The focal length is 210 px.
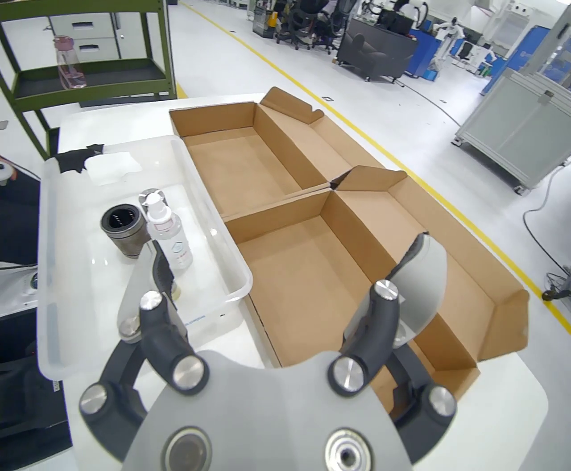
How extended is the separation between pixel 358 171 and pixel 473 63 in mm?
7032

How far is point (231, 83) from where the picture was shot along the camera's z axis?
204.1 cm

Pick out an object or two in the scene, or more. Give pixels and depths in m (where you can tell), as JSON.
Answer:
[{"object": "bearing", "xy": [124, 227]}, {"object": "box", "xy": [320, 276], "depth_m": 0.350}]

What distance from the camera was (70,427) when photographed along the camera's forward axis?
0.193 m

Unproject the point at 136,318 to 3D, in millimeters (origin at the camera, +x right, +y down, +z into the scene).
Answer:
(-56, 36, 82)

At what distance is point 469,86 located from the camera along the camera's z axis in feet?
13.437

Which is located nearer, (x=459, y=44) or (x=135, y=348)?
(x=135, y=348)

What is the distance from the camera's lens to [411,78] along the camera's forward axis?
3476 mm

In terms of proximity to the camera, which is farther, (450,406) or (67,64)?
(67,64)

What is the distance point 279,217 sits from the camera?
36.4 centimetres

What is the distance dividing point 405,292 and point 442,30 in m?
5.527

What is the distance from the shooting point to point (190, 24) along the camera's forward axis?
2999mm

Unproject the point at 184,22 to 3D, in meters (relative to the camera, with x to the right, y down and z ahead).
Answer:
(-1.437, -3.134, 3.044)

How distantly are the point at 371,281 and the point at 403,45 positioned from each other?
11.891 ft

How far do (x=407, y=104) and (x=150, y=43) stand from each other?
2853mm

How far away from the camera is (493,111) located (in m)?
1.789

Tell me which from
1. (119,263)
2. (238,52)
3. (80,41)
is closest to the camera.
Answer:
(119,263)

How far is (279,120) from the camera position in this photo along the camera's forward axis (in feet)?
1.670
